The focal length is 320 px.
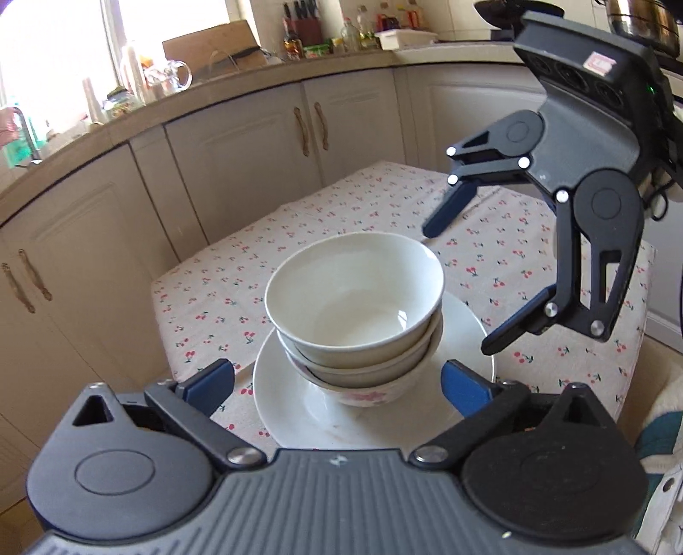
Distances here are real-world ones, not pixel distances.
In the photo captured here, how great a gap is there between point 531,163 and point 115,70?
4.038ft

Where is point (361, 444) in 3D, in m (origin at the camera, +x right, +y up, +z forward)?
(0.017, -0.113, 0.208)

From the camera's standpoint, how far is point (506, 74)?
24.22 inches

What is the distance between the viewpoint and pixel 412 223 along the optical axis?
45.1cm

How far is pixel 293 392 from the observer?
0.249m

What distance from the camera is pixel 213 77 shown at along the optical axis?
2.860 feet

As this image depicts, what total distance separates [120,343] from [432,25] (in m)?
1.709

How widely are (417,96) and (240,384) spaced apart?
1.002m

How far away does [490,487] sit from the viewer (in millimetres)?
43

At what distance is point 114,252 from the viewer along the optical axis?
23.52 inches

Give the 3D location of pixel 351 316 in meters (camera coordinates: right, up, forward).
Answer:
(0.009, -0.021, 0.227)

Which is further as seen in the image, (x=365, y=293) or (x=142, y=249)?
(x=142, y=249)

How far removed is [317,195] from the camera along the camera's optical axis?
0.603 m

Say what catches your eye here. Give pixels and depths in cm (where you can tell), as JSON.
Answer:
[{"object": "white plate", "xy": [461, 342], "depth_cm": 23.5}, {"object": "tablecloth", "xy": [299, 239]}]

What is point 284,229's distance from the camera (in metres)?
0.516

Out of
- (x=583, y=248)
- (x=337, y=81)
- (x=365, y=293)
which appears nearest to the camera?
(x=365, y=293)

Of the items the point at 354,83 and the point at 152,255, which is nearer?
the point at 152,255

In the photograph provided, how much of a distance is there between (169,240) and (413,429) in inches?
27.34
